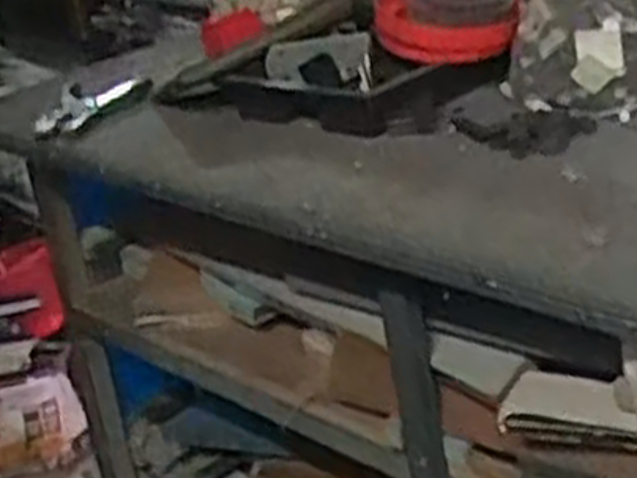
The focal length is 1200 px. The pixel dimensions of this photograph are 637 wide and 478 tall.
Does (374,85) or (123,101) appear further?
(123,101)

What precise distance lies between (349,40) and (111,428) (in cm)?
61.3

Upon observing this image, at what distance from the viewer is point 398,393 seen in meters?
1.018

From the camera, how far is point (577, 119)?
3.329 feet

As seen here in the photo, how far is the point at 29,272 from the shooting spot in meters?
2.290

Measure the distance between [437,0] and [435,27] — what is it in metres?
0.031

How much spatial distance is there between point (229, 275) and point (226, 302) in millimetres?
59

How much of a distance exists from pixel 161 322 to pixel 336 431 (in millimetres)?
253

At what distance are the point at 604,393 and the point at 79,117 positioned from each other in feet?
1.886

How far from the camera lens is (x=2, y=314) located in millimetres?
2254

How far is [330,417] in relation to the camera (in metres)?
1.107

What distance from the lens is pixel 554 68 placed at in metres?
1.036

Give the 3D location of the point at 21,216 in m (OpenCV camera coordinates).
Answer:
(-0.597, -0.045, 2.416)

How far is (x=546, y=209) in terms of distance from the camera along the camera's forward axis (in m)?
0.910

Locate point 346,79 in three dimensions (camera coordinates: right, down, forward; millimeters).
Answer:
(26, -148, 1108)

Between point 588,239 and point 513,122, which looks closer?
point 588,239

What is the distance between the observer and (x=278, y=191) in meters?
1.024

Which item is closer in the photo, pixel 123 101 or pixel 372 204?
pixel 372 204

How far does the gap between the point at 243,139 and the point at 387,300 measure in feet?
0.746

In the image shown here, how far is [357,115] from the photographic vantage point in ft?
3.469

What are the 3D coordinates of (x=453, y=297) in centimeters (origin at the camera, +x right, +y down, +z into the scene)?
(9.8, 4.2, 86.5)

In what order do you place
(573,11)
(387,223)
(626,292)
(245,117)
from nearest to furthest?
(626,292)
(387,223)
(573,11)
(245,117)

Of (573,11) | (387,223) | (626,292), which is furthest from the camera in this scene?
(573,11)
